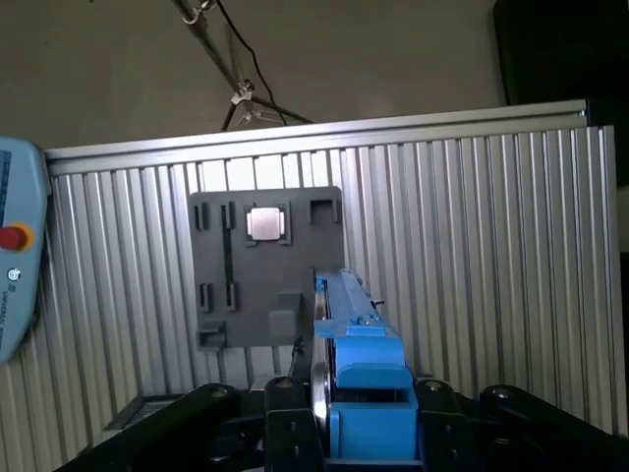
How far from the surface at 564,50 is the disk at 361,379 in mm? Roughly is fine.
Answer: 1487 millimeters
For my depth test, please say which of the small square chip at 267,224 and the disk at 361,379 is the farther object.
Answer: the small square chip
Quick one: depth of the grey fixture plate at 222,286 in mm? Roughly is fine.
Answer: 526 millimeters
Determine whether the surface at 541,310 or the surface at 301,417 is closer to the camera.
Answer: the surface at 301,417
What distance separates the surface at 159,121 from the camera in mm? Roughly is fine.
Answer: 1301 millimeters
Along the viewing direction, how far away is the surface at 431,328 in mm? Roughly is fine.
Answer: 542 millimeters
